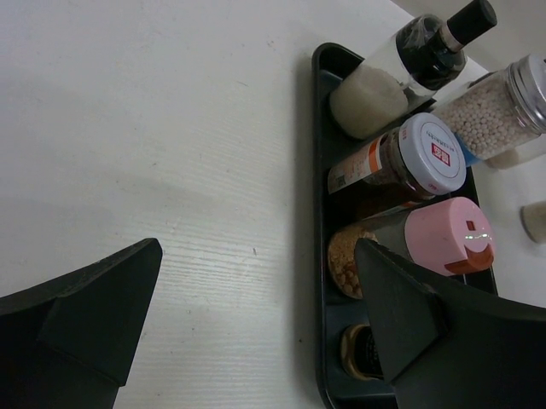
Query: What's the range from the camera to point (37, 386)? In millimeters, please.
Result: 75 mm
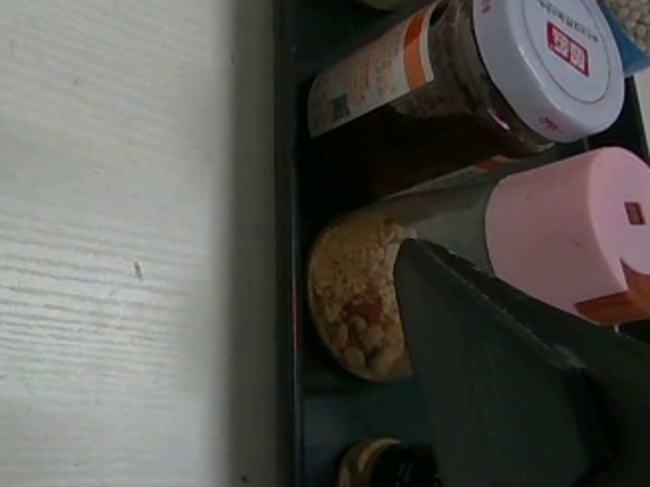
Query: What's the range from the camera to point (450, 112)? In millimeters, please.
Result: 252 mm
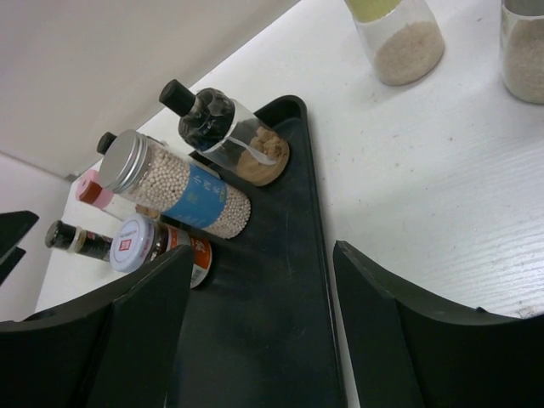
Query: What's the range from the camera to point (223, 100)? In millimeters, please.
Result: 306 mm
